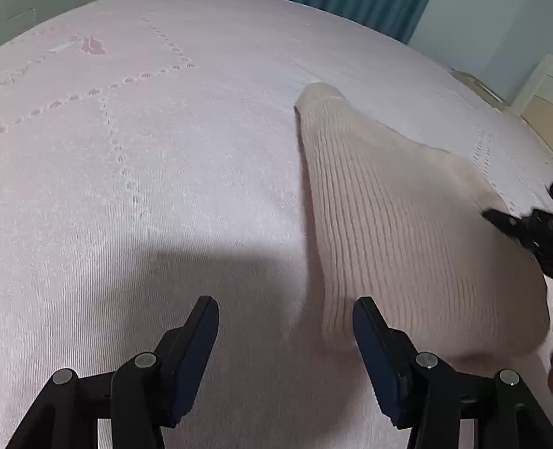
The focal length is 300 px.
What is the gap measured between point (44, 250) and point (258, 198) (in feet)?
0.548

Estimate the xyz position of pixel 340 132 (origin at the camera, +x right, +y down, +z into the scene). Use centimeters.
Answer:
(6.1, -8.8, 26.9)

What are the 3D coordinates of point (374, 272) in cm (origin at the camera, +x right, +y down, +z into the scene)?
(5.9, 2.9, 17.2)

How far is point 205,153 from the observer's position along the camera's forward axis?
0.839ft

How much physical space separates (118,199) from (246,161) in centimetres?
11.7

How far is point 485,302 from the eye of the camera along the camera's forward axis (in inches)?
6.78

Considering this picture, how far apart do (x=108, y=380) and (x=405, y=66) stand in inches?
41.10

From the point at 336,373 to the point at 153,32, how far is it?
601mm

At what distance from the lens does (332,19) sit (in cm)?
103.1

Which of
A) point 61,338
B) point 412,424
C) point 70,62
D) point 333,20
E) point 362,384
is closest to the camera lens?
point 412,424

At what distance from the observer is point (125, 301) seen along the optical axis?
154 mm

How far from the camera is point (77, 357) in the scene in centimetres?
12.3

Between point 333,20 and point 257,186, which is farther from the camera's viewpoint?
point 333,20

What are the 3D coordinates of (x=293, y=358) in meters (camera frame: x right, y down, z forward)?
(0.009, 0.077, 0.160)

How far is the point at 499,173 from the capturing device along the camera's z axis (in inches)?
19.30

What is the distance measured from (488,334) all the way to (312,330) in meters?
0.131

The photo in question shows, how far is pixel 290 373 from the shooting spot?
6.03 inches

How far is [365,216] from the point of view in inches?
7.72

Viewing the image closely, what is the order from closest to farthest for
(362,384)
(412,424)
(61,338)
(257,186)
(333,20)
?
(412,424)
(61,338)
(362,384)
(257,186)
(333,20)

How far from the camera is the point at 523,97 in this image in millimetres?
1281

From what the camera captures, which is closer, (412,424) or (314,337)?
(412,424)

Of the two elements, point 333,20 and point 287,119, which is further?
point 333,20
